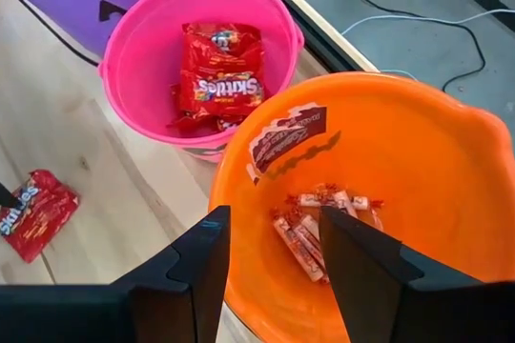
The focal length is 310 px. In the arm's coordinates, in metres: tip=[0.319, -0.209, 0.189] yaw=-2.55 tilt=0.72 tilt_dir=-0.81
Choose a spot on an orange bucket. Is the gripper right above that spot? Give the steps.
Orange bucket: pixel (412, 148)
Where the gripper would land: (294, 258)
Error right in the picture ≈ 0.082 m
Error up in the picture ≈ 0.065 m
Picture right, in the arm's axes = (cos(yaw), sin(yaw)) = (cos(-2.55), sin(-2.55)) = (-0.830, -0.558)
Picture up, in the arm's axes = (-sin(yaw), cos(yaw)) = (0.558, -0.830)
Move = error right × picture right + error up × picture up = 0.082 × (-0.830, -0.558) + 0.065 × (0.558, -0.830) = (-0.032, -0.100) m
New position = tip + move = (0.319, -0.209) + (-0.032, -0.100) = (0.287, -0.309) m
Distance to move = √((-0.032)² + (-0.100)²) = 0.105 m
Lined up (within 0.02 m)? 0.105 ≥ 0.02, so no
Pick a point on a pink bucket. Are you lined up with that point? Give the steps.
Pink bucket: pixel (141, 65)
Where the gripper would land: (294, 258)
Error right in the picture ≈ -0.124 m
Error up in the picture ≈ 0.157 m
Picture right, in the arm's axes = (cos(yaw), sin(yaw)) = (cos(-2.55), sin(-2.55)) = (-0.830, -0.558)
Picture up, in the arm's axes = (-sin(yaw), cos(yaw)) = (0.558, -0.830)
Move = error right × picture right + error up × picture up = -0.124 × (-0.830, -0.558) + 0.157 × (0.558, -0.830) = (0.191, -0.061) m
New position = tip + move = (0.319, -0.209) + (0.191, -0.061) = (0.510, -0.270) m
Distance to move = √(0.191² + (-0.061)²) = 0.201 m
Lined up (within 0.02 m)? 0.201 ≥ 0.02, so no
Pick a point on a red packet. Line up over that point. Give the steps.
Red packet: pixel (29, 224)
Where the gripper would land: (294, 258)
Error right in the picture ≈ -0.274 m
Error up in the picture ≈ 0.036 m
Picture right, in the arm's axes = (cos(yaw), sin(yaw)) = (cos(-2.55), sin(-2.55)) = (-0.830, -0.558)
Picture up, in the arm's axes = (-sin(yaw), cos(yaw)) = (0.558, -0.830)
Move = error right × picture right + error up × picture up = -0.274 × (-0.830, -0.558) + 0.036 × (0.558, -0.830) = (0.248, 0.123) m
New position = tip + move = (0.319, -0.209) + (0.248, 0.123) = (0.567, -0.086) m
Distance to move = √(0.248² + 0.123²) = 0.277 m
Lined up already (within 0.02 m)? 0.277 ≥ 0.02, so no
